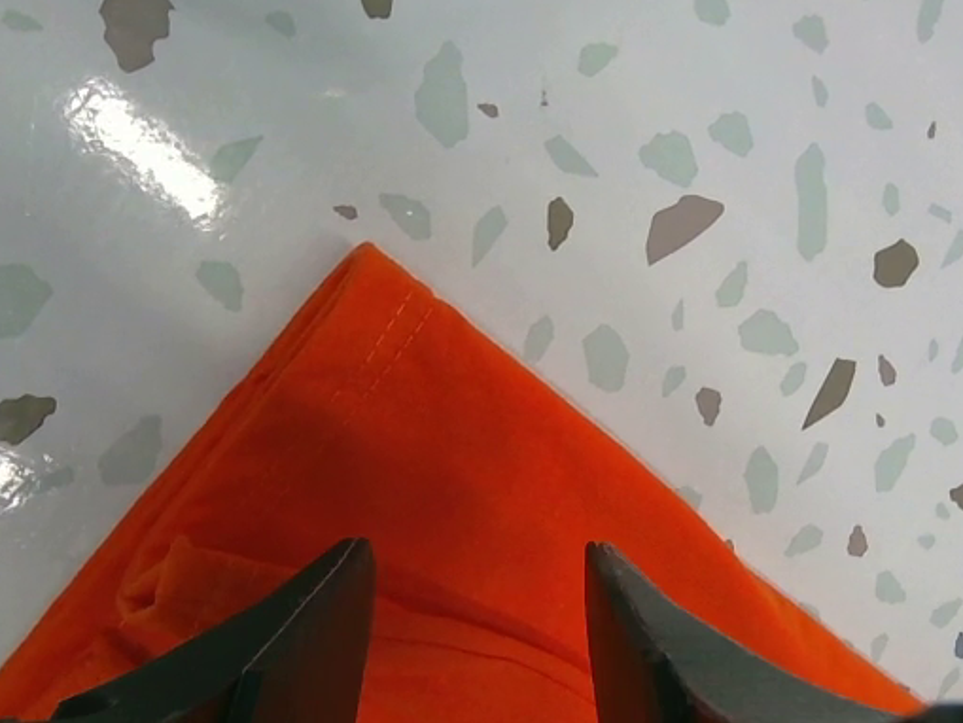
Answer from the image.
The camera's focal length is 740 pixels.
What distance is the cloth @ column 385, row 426 from the robot's fingertips? Use a full sentence.
Answer:
The gap from the gripper tips to the cloth is around 0.039 m.
